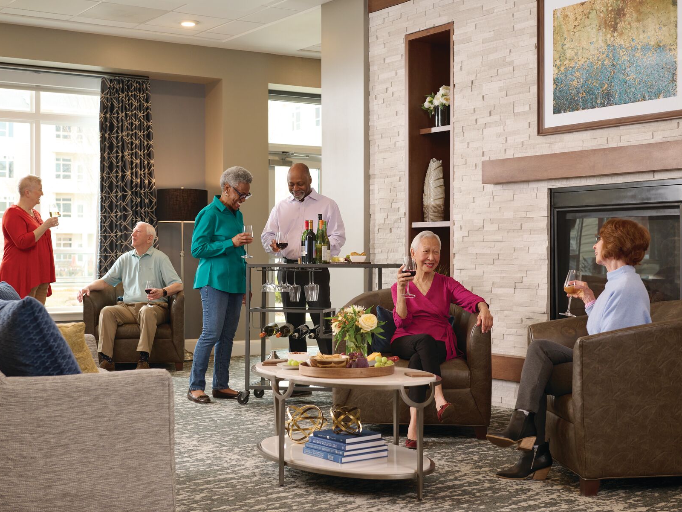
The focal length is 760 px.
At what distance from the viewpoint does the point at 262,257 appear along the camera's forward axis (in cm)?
821

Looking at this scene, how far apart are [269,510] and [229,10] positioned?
4.90 meters

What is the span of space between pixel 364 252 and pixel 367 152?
2.67 feet

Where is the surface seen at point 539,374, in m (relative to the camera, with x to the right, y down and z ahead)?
(0.86, 0.51, 3.29)

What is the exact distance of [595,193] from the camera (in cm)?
465

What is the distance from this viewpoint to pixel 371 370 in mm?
3212

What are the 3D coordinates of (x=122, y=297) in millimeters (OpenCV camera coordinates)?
(-1950, 371, 6794)

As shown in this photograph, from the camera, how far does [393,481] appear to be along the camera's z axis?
3378mm

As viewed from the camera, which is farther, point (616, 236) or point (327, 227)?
point (327, 227)

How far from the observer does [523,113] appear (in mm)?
5030

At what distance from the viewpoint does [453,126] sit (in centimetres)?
555

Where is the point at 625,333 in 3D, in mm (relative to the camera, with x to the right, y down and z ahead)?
(1161, 315, 3091)

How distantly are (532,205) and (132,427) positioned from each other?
3.50 meters

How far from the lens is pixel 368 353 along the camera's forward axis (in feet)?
14.4

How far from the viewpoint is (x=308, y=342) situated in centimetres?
884

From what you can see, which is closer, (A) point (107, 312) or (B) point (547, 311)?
(B) point (547, 311)

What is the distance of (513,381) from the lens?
16.7 ft

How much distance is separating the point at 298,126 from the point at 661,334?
617cm

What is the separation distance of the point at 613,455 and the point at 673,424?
0.29 meters

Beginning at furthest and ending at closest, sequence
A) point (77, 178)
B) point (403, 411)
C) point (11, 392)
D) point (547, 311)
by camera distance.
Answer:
point (77, 178)
point (547, 311)
point (403, 411)
point (11, 392)

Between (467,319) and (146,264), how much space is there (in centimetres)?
345

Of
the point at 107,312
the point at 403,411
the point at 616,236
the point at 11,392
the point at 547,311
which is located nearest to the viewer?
the point at 11,392
